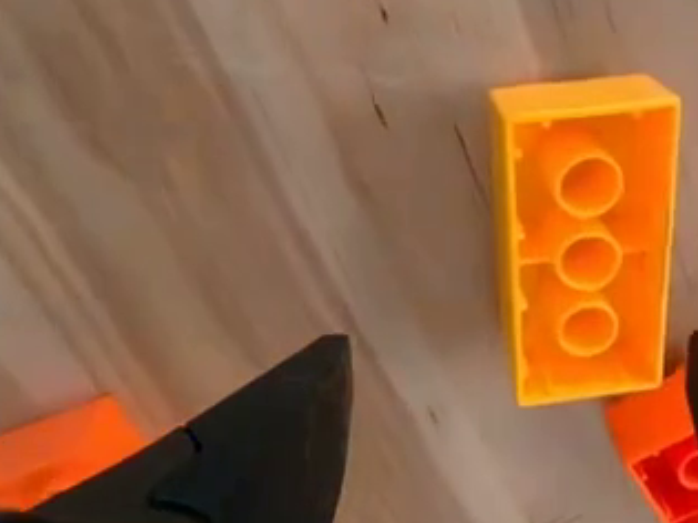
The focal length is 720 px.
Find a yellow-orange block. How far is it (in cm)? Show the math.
Pixel: (586, 134)
Edge pixels: (500, 242), (671, 238)
Size in the image = √((671 - 500)² + (242 - 238)²) = 171 px
Actual size ≈ 3.4 cm
Distance from the camera = focal length × actual size / size in the image = 720 × 3.4 / 171 = 14.3 cm
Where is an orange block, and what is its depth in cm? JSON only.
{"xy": [49, 455], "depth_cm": 15.3}
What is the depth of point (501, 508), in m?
0.200
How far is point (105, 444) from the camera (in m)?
0.160
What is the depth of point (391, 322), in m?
0.169
